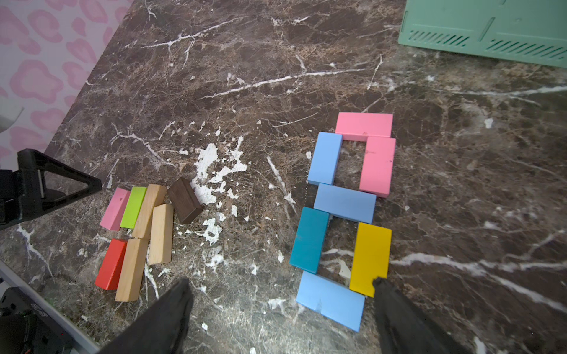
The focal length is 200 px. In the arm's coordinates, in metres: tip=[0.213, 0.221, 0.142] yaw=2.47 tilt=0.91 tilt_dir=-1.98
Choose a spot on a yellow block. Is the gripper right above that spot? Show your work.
Yellow block: at (371, 254)
Where the gripper would land: (319, 279)
Gap right in the image ≈ 0.051 m
Gap up in the image ≈ 0.020 m
Image right, in the arm's axes = (cos(yaw), sin(yaw)) = (cos(2.47), sin(2.47)) = (-0.783, 0.622)
Image up, in the arm's axes = (-sin(yaw), cos(yaw)) = (-0.622, -0.783)
Move = gap right × image right + gap up × image up = 0.051 × (-0.783, 0.622) + 0.020 × (-0.622, -0.783) = (-0.052, 0.016) m
Target = tip + move = (0.213, 0.221) + (-0.052, 0.016) = (0.161, 0.237) m
Length of the move = √((-0.052)² + 0.016²) = 0.054 m
Lined up (within 0.02 m)? 0.054 ≥ 0.02, so no
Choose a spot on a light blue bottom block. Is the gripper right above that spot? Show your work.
Light blue bottom block: at (331, 301)
Where the gripper would land: (319, 279)
Gap right in the image ≈ 0.010 m
Gap up in the image ≈ -0.019 m
Image right, in the arm's axes = (cos(yaw), sin(yaw)) = (cos(2.47), sin(2.47)) = (-0.783, 0.622)
Image up, in the arm's axes = (-sin(yaw), cos(yaw)) = (-0.622, -0.783)
Move = gap right × image right + gap up × image up = 0.010 × (-0.783, 0.622) + (-0.019) × (-0.622, -0.783) = (0.004, 0.021) m
Target = tip + move = (0.213, 0.221) + (0.004, 0.021) = (0.217, 0.242) m
Length of the move = √(0.004² + 0.021²) = 0.021 m
Lined up (within 0.02 m)? 0.021 ≥ 0.02, so no
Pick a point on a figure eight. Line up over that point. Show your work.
Figure eight: at (345, 202)
Where the gripper would land: (319, 279)
Gap right in the image ≈ 0.033 m
Gap up in the image ≈ 0.070 m
Image right, in the arm's axes = (cos(yaw), sin(yaw)) = (cos(2.47), sin(2.47)) = (-0.783, 0.622)
Image up, in the arm's axes = (-sin(yaw), cos(yaw)) = (-0.622, -0.783)
Move = gap right × image right + gap up × image up = 0.033 × (-0.783, 0.622) + 0.070 × (-0.622, -0.783) = (-0.069, -0.034) m
Target = tip + move = (0.213, 0.221) + (-0.069, -0.034) = (0.144, 0.187) m
Length of the move = √((-0.069)² + (-0.034)²) = 0.077 m
Already lined up (within 0.02 m)? 0.077 ≥ 0.02, so no
